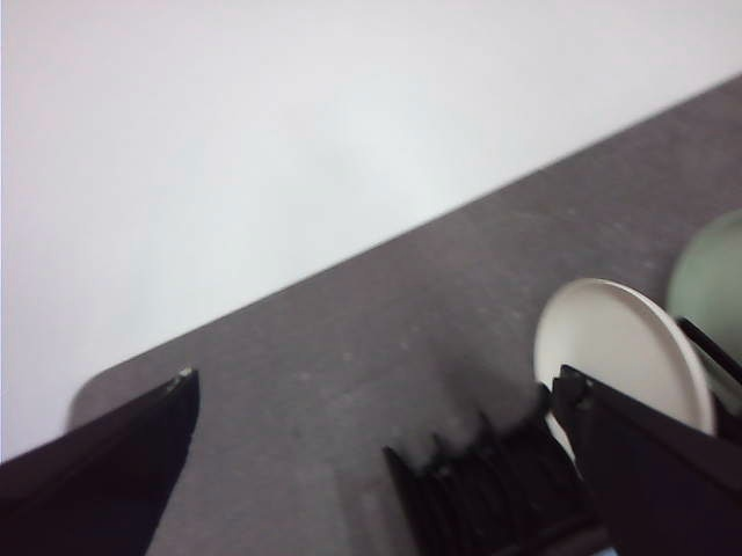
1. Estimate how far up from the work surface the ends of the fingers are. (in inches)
17.2 in
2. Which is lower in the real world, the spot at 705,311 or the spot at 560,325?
the spot at 705,311
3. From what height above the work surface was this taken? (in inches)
21.4 in
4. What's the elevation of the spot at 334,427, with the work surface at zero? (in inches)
0.0 in
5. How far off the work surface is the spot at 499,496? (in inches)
0.7 in
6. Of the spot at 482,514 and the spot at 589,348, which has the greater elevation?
the spot at 589,348
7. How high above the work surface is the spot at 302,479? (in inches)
0.0 in
